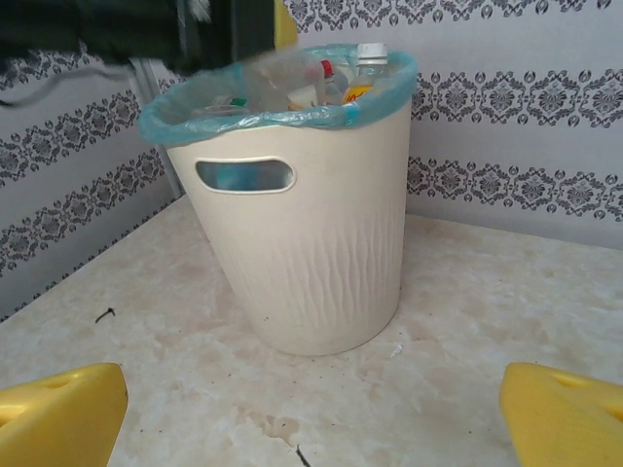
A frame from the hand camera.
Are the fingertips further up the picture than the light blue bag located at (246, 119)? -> No.
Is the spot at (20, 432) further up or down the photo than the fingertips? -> In the photo, the spot at (20, 432) appears further down.
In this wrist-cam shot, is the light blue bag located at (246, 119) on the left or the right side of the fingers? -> Hmm, left.
